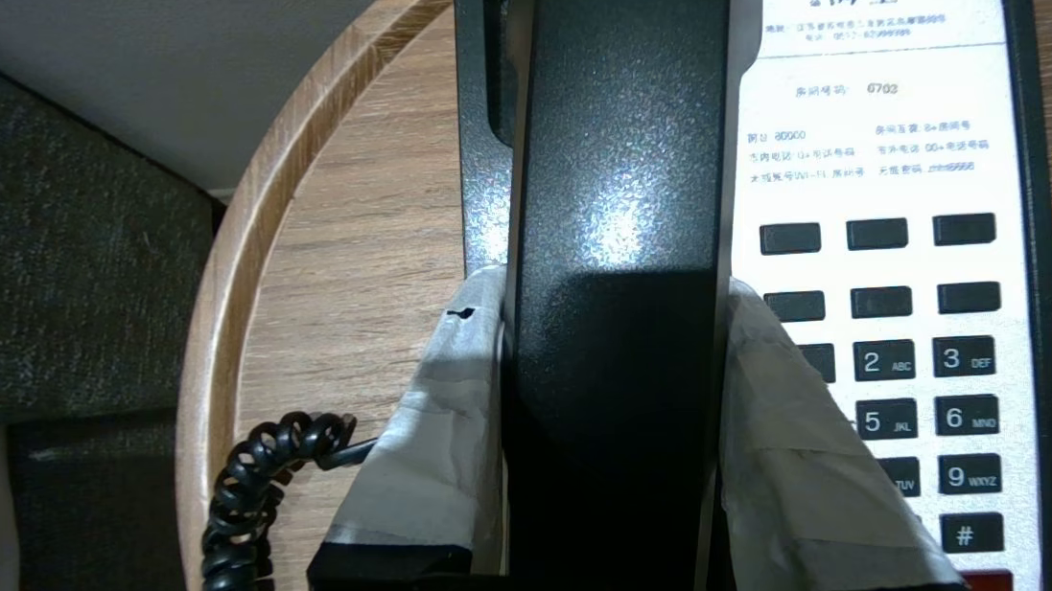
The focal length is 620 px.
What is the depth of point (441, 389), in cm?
9.6
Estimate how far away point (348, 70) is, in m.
0.218
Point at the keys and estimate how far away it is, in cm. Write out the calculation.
Location: (967, 357)
Opposite edges: (934, 357), (994, 354)
Size in pixels = sqrt((994 - 934)**2 + (357 - 354)**2) = 60 px
Actual size ~ 1.5 cm
Distance from the camera = focal length * actual size / size in pixels = 620 * 1.5 / 60 = 15.5 cm
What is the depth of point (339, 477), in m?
0.203
